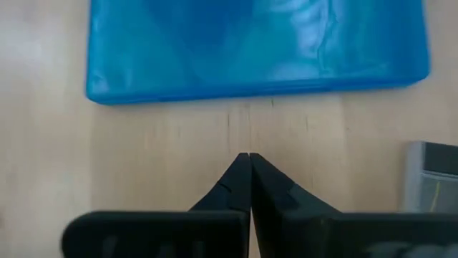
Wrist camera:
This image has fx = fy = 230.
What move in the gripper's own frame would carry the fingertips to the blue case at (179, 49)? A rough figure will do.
Left 0.04m, up 0.05m, forward 0.03m

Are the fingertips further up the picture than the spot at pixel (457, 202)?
Yes

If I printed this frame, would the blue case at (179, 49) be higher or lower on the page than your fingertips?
Higher

